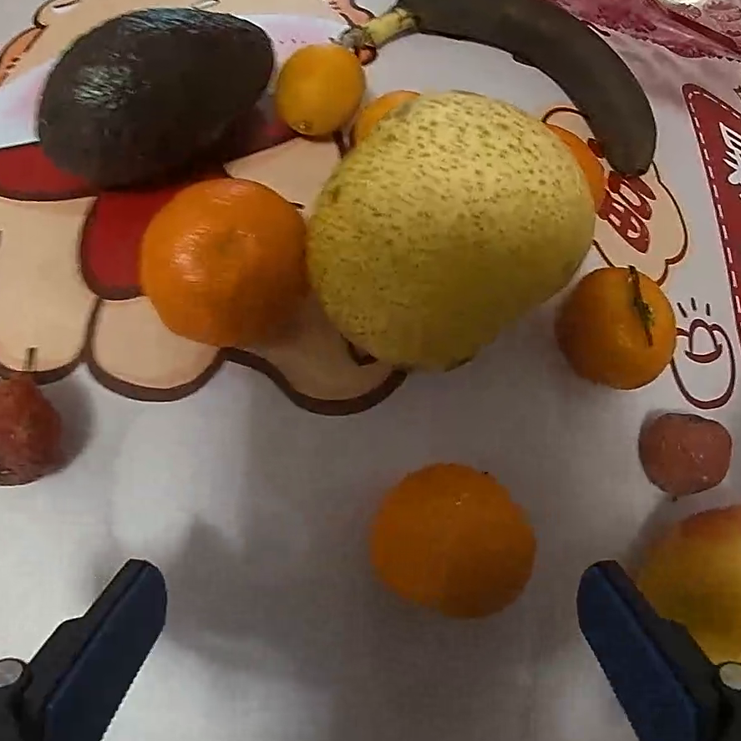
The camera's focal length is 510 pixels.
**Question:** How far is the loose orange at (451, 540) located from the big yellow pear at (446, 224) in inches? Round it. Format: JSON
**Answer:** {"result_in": 3}

